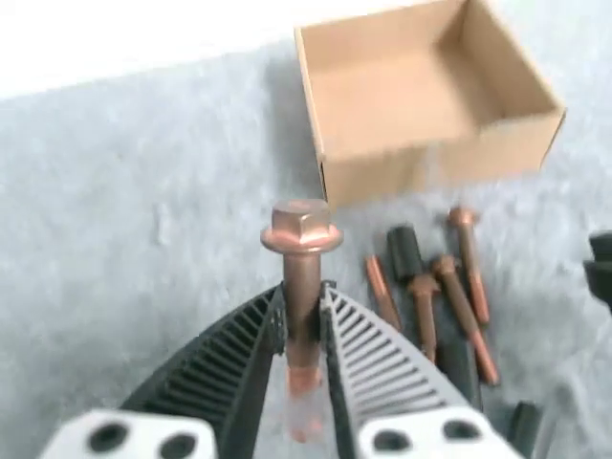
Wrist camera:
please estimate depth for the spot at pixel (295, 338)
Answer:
127 mm
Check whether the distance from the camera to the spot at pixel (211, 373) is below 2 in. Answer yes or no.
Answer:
no
